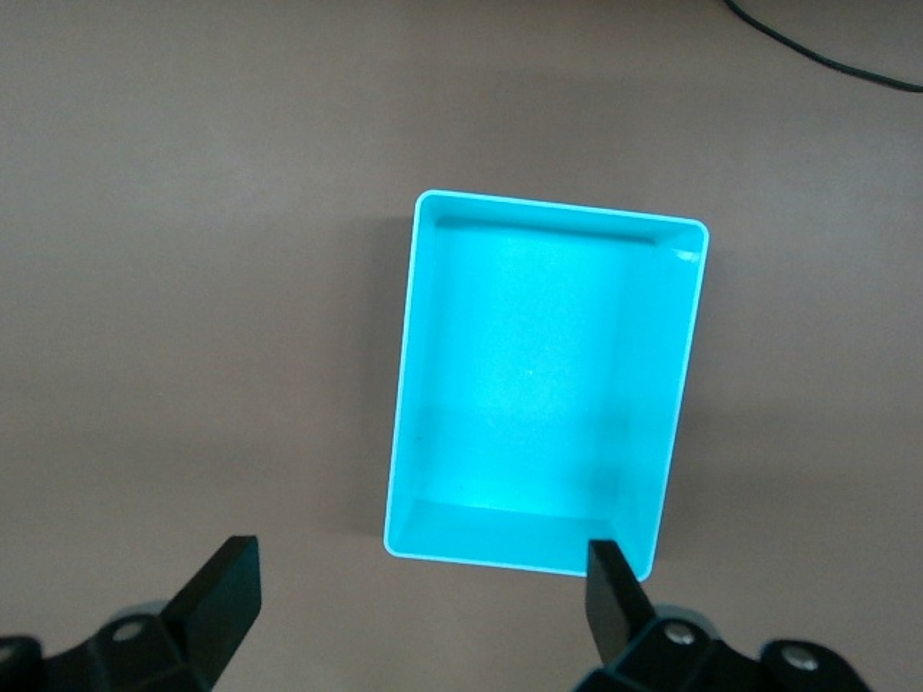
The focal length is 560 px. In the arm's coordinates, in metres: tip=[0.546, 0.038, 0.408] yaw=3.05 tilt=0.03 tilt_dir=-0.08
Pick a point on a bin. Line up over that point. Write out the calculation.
Bin: pixel (407, 434)
Going straight down, the gripper lands at: (462, 360)
Gap right in the image ≈ -0.052 m
Gap up in the image ≈ -0.061 m
Image right, in the arm's axes = (cos(yaw), sin(yaw)) = (cos(3.05), sin(3.05)) = (-0.996, 0.091)
Image up, in the arm's axes = (-sin(yaw), cos(yaw)) = (-0.091, -0.996)
Move = gap right × image right + gap up × image up = -0.052 × (-0.996, 0.091) + (-0.061) × (-0.091, -0.996) = (0.057, 0.056) m
Goal = tip + move = (0.546, 0.038) + (0.057, 0.056) = (0.603, 0.094) m
Length of the move = √(0.057² + 0.056²) = 0.080 m
Lined up before moving (within 0.02 m)? 0.080 ≥ 0.02, so no
